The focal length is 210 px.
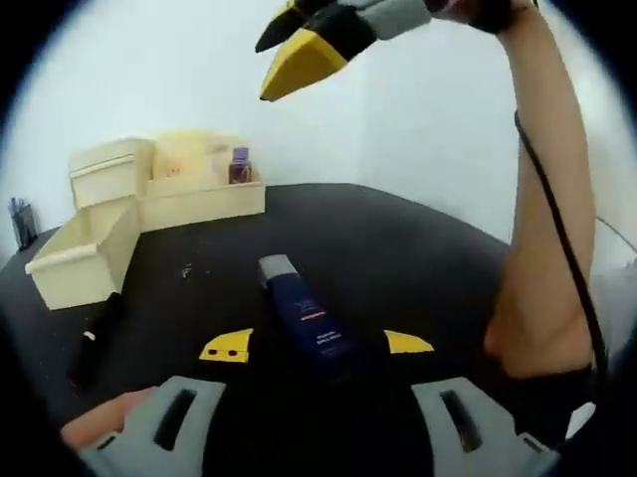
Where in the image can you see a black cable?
(562, 238)

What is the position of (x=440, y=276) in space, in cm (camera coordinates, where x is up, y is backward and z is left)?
(-4.2, -20.5, -12.9)

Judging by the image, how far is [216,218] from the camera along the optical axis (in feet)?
0.982

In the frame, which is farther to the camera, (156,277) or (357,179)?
(357,179)

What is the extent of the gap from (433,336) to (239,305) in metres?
0.148

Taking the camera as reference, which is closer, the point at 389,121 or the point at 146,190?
the point at 146,190

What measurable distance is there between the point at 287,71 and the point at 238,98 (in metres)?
0.445

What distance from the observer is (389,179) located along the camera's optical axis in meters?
0.585

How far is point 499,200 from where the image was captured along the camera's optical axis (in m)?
0.333

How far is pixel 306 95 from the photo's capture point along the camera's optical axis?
0.474 m

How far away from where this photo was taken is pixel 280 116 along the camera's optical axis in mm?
468

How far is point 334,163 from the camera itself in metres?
0.621

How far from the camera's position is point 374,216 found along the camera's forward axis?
1.241 feet

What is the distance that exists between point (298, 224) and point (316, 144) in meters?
0.354

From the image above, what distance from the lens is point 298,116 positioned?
493 millimetres

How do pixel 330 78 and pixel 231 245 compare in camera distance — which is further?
pixel 330 78

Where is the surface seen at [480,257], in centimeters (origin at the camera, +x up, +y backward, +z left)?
(-3.0, -25.4, -23.7)

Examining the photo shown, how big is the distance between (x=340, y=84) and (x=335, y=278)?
58.7cm
